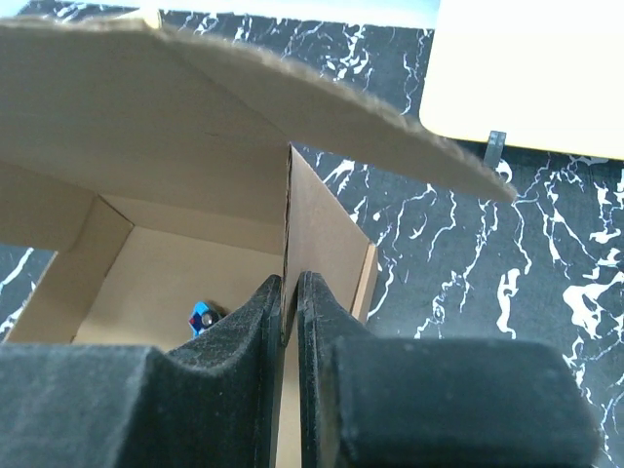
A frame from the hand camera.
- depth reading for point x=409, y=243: 13.1 inches.
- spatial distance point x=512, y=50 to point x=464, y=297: 8.2 inches.
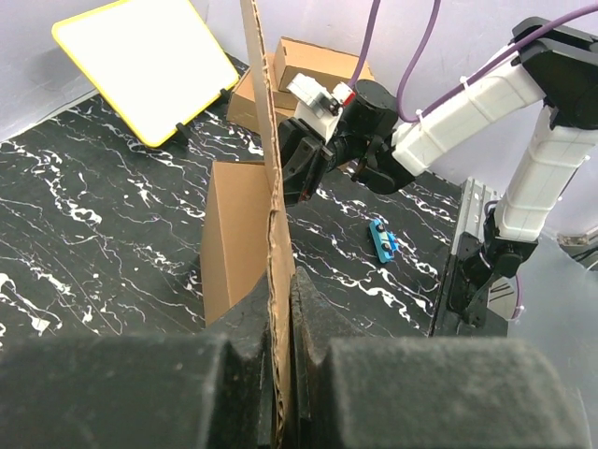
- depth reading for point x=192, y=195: 23.2 inches.
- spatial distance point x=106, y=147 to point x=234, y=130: 9.2 inches.
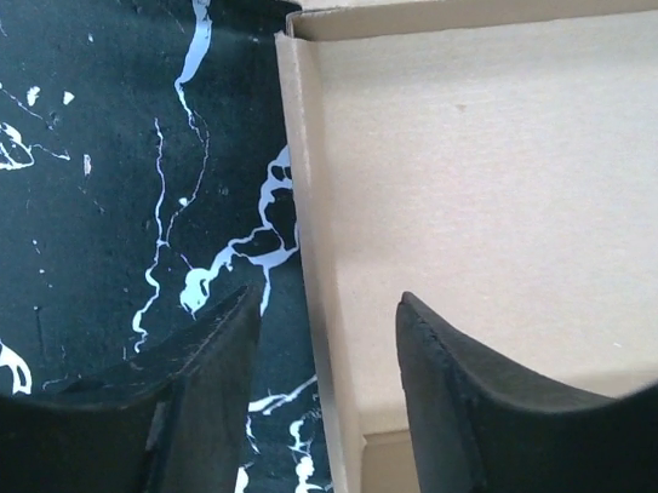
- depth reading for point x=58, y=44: 6.3 inches.
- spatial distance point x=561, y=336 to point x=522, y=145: 3.7 inches.
